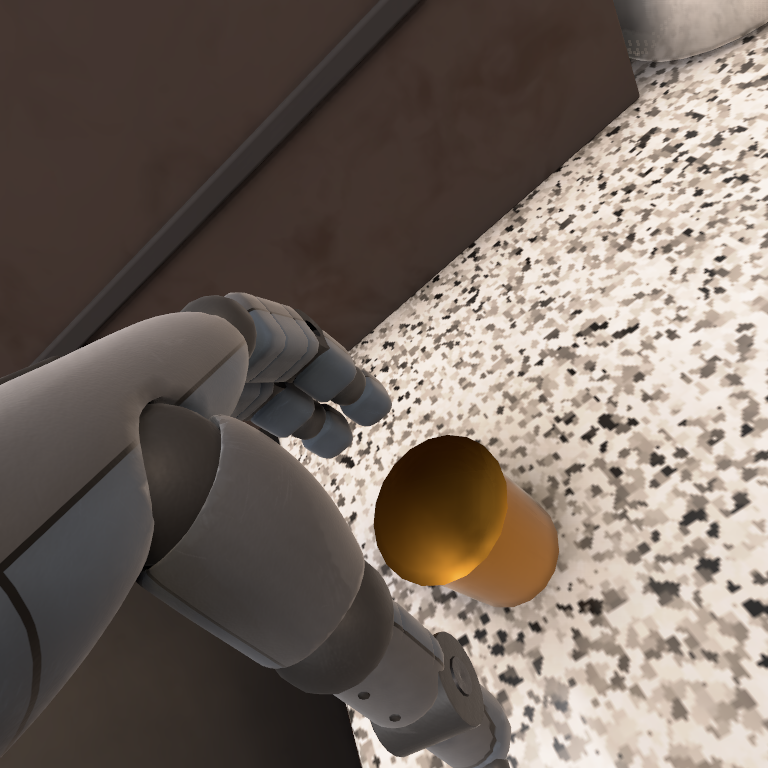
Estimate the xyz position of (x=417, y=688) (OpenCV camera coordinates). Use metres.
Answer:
(0.006, 0.054, 0.090)

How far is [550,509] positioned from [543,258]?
0.15m

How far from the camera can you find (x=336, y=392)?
0.542 feet

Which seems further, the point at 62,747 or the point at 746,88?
the point at 62,747

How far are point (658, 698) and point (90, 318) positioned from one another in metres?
0.31

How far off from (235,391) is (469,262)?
25.9cm

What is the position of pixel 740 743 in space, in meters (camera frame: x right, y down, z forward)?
(0.106, 0.107, 0.152)

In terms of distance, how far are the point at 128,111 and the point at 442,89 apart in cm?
15.4

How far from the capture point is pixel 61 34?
0.676 ft

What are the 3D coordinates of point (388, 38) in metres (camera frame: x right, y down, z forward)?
(0.002, -0.166, 0.245)

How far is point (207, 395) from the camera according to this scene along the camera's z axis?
8.5 cm

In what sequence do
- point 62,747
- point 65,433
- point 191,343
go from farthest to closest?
point 62,747
point 191,343
point 65,433

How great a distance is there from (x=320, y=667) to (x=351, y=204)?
0.26 metres

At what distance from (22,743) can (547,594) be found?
0.77 metres

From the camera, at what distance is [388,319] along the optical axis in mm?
349

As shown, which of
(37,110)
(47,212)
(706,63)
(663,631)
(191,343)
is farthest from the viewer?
(706,63)

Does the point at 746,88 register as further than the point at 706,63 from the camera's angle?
No

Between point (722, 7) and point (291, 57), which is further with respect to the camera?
point (722, 7)

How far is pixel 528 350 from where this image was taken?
10.50 inches

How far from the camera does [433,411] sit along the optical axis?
0.935ft

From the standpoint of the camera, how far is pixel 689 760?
15.6 centimetres

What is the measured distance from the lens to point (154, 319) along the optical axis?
0.09 meters

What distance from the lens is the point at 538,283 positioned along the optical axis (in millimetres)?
285
